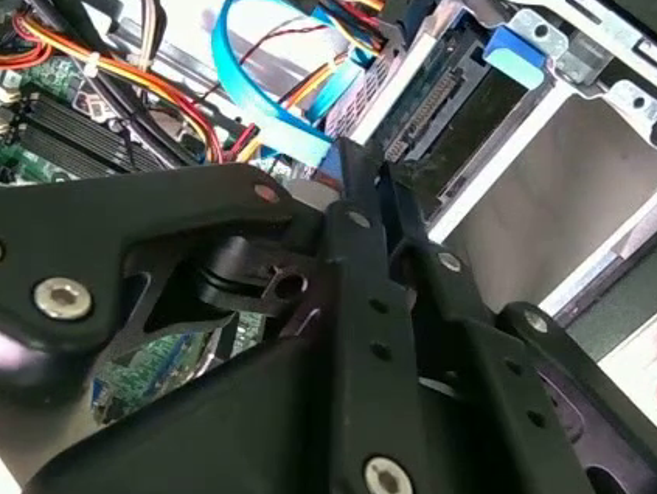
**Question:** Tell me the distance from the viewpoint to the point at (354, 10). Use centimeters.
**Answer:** approx. 20.0 cm

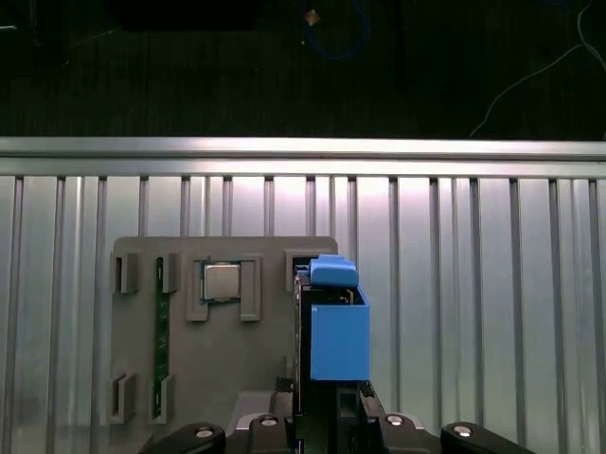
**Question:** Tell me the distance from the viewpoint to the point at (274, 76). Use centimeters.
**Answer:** approx. 117.1 cm

